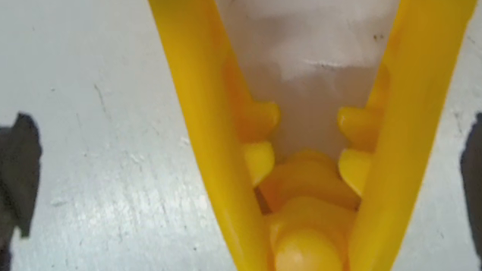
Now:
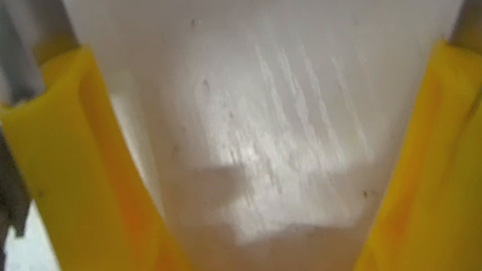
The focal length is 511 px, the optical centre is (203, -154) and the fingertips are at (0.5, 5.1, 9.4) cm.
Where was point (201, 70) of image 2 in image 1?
out of view
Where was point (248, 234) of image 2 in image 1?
[290, 71]
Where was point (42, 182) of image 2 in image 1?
out of view
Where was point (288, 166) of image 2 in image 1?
[317, 15]
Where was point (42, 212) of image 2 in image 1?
out of view
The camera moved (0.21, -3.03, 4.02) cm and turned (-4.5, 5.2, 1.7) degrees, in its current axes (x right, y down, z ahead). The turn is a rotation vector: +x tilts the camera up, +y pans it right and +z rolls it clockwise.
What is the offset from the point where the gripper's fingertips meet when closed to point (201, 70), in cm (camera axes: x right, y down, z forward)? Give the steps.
Match in image 1: out of view, so can't triangulate
Depth by eye ~ 10.4 cm
Right of the camera ~ -0.1 cm
Down from the camera ~ 4.2 cm
From the fingertips = (right, down, depth) - fingertips = (-0.1, 4.2, 10.4) - (0.5, 5.1, 9.4) = (-0.6, -0.9, 1.0) cm
Between the fingers? maybe
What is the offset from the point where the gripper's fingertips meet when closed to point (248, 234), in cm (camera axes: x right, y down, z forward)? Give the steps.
Match in image 1: (290, 71)
Lens distortion: small
Without the rotation = (290, 71) rotated by (4.5, -5.2, -1.7) degrees = (247, 20)
Parallax in y = 20 - 234 = -214 px
Pixels from centre = 20 - (-154) = 174 px
Depth = (focal length * move down - pixels from centre * move ahead) / parallax = (511 * (-3.03) - 174 * 4.02) / (-214) = (-1548.33 - 699.48) / (-214) = -2247.81 / (-214) = 10.5 cm
Right of the camera ~ 0.9 cm
Down from the camera ~ 7.4 cm
From the fingertips = (right, down, depth) - fingertips = (0.9, 7.4, 10.5) - (0.5, 5.1, 9.4) = (0.4, 2.3, 1.1) cm
Between the fingers? no
